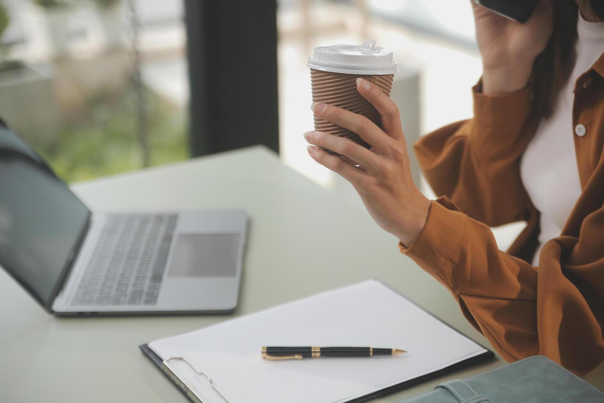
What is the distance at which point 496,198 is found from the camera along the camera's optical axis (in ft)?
3.61

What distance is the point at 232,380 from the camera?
73cm

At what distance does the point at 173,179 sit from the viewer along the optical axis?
1.39 metres

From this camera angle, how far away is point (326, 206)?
4.09 ft

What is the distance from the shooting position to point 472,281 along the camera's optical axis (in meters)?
0.78

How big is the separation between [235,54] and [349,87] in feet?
5.21

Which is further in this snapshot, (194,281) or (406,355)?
(194,281)

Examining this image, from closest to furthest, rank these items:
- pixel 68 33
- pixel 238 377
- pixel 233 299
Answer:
pixel 238 377 → pixel 233 299 → pixel 68 33

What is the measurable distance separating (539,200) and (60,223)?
79 centimetres

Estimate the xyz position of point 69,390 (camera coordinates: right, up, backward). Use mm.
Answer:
(-285, -232, -754)

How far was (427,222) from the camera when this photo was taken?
2.40 ft

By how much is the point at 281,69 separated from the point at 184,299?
1.89 meters

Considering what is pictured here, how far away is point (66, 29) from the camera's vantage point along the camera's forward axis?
7.07ft

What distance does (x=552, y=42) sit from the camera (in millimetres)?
1000

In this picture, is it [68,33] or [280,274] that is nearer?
[280,274]

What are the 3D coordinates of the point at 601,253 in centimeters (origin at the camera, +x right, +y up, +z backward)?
(38, -7, -77)

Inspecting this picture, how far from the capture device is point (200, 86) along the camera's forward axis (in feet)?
7.12

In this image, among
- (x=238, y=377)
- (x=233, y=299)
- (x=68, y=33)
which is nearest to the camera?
(x=238, y=377)

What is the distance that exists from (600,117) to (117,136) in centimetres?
190

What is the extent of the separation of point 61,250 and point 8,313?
4.8 inches

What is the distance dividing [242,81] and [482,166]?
1.27 meters

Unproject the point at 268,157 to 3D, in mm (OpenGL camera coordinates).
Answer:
(-83, 108, -1504)

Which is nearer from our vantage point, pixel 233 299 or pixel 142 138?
pixel 233 299
